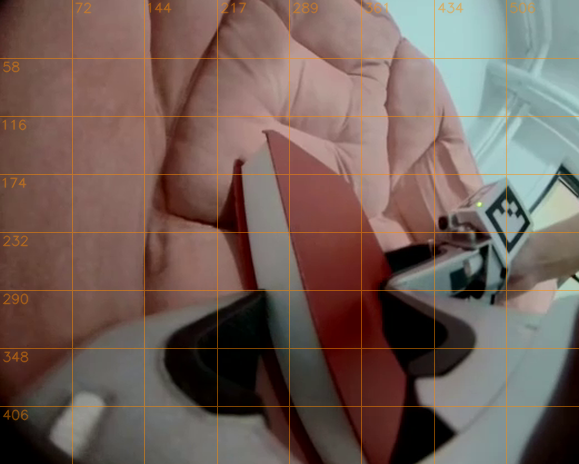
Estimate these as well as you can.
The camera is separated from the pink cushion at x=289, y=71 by 16 centimeters.
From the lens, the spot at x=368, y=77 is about 21 centimeters away.
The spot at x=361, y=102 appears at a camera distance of 22 centimeters.
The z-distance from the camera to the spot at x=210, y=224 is 15 centimeters.
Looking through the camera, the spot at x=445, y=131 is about 21 centimeters away.
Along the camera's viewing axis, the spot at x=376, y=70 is 20 centimeters out.
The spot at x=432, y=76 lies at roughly 19 centimeters from the camera.
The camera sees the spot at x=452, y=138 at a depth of 21 centimeters.
